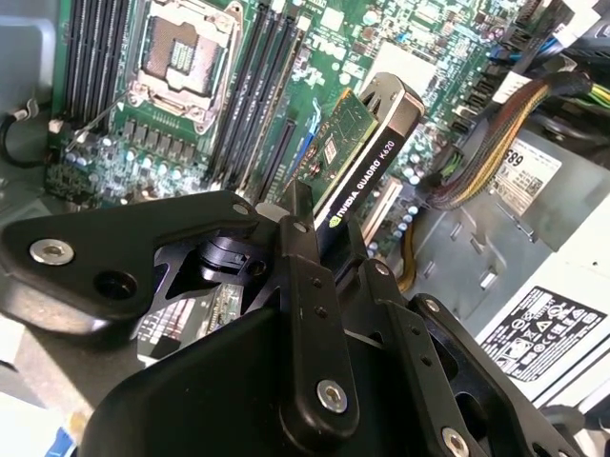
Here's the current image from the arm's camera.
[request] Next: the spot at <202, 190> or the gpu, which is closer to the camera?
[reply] gpu
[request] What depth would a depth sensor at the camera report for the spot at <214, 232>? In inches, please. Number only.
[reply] 3.9
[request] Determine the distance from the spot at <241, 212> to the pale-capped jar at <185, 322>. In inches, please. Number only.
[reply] Not visible.
